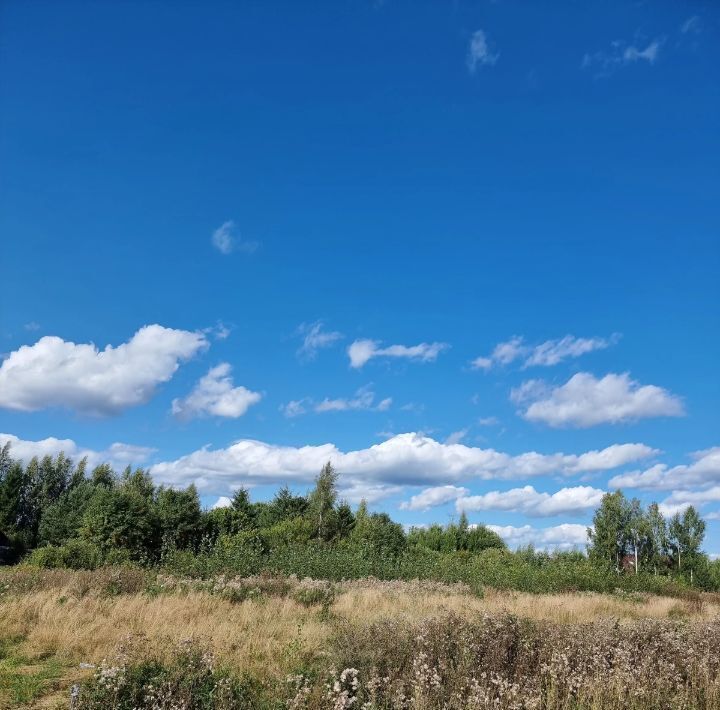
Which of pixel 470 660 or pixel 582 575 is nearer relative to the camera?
pixel 470 660

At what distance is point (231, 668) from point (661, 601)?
19.9 metres

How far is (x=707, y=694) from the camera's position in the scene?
614 centimetres

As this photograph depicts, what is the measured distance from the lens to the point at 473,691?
5.66 metres

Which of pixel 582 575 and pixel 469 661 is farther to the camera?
pixel 582 575

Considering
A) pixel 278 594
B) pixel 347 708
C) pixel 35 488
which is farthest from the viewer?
pixel 35 488

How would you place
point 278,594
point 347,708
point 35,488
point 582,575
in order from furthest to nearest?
point 35,488 → point 582,575 → point 278,594 → point 347,708

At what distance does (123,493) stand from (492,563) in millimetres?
24609

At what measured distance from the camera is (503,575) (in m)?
26.1

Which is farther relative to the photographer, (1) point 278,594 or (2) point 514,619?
(1) point 278,594

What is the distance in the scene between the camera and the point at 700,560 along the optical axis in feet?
156

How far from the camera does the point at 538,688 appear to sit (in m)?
6.10

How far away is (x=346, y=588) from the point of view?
17.6 meters

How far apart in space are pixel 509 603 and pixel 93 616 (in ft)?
36.7

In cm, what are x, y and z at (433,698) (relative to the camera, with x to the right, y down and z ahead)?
(76, 354, 580)

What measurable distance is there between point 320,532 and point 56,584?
1425 inches

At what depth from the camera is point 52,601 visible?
36.8ft

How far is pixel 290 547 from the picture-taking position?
31406 millimetres

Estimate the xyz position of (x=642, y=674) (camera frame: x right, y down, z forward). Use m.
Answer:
(3.24, 3.66, 6.45)

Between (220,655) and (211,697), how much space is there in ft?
6.40

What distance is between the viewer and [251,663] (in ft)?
25.0

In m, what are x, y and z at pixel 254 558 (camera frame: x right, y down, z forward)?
(-4.70, 9.07, 25.09)

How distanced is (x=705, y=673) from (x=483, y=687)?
2780mm
